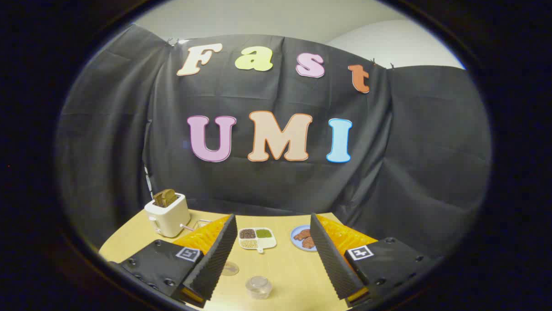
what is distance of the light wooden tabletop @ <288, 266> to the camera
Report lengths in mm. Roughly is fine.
about 390 mm
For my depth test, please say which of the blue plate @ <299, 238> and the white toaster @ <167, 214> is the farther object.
the blue plate
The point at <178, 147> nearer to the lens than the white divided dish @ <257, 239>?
no
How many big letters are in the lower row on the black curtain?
Three letters
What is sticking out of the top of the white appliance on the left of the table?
Browned bread is sticking out of the top of it.
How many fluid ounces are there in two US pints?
There are 32 US fluid ounces in two US pints.
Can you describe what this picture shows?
A fisheye view shows a two-fingered gripper over a light wooden table with a toaster, a divided dish and a plate, in front of a black curtain with colourful letters spelling "Fast UMI".
